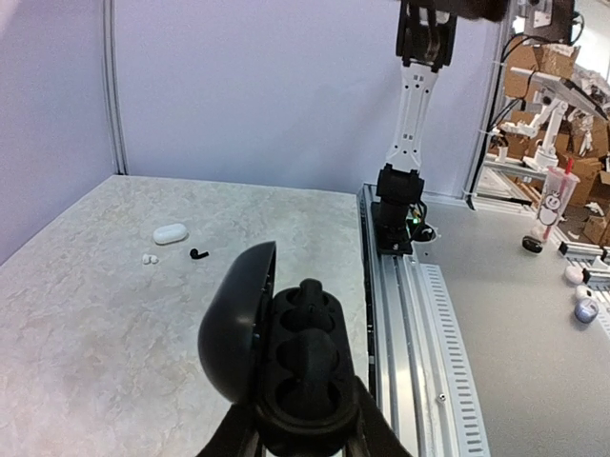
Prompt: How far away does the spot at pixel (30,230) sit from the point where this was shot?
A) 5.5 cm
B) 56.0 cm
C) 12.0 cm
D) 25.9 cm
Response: B) 56.0 cm

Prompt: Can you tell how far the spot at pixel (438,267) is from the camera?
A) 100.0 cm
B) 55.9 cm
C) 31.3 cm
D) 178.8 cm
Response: B) 55.9 cm

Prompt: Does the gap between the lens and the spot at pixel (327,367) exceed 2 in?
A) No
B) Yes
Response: B) Yes

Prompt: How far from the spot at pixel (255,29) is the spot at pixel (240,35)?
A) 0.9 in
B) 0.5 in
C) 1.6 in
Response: C) 1.6 in

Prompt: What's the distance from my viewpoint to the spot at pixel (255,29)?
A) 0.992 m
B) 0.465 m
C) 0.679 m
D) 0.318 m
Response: C) 0.679 m

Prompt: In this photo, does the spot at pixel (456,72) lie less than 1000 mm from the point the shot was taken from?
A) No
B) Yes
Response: B) Yes

